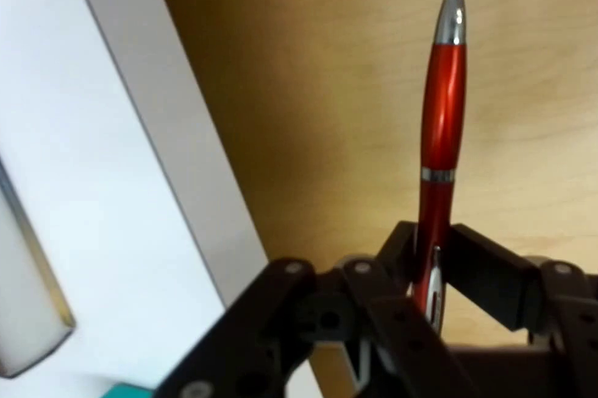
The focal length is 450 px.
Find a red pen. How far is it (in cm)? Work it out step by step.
Location: (447, 73)
Opposite edges: (420, 157), (457, 160)
Size in the image = √((457 - 420)² + (160 - 157)²) = 37 px
True size ≈ 1.2 cm
Distance from the camera = focal length × true size / size in the image = 450 × 1.2 / 37 = 14.6 cm
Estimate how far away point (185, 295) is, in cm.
20.5
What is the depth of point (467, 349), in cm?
8.7
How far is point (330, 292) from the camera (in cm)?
11.4
